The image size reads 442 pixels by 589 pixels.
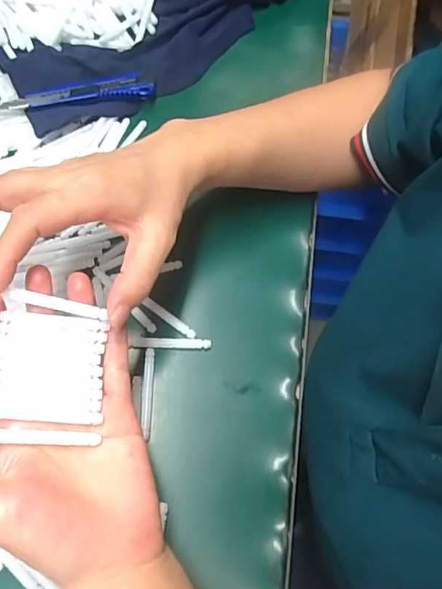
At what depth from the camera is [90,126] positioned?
0.404 m

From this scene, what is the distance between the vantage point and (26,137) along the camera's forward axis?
390 millimetres

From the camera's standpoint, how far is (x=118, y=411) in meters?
0.264

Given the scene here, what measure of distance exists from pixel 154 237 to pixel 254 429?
14.2 cm

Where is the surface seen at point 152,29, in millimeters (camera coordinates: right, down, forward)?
(-70, -257, 461)

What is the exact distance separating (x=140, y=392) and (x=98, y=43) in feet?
1.064

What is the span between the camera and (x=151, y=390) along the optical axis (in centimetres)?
32.4

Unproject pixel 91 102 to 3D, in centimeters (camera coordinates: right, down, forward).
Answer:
(-11.4, -16.6, 40.5)

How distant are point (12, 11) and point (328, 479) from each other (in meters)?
0.473

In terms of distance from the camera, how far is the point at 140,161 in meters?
0.279

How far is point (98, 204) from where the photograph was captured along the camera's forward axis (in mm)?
250

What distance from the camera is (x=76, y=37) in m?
0.439

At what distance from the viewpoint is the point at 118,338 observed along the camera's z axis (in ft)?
0.889

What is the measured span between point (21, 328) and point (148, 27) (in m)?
0.348

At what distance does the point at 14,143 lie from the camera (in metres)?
0.388

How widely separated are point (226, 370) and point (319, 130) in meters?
0.175

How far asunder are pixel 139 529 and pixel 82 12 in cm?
44.3

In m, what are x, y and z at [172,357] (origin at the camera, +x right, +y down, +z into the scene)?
(-0.037, 0.042, 0.336)
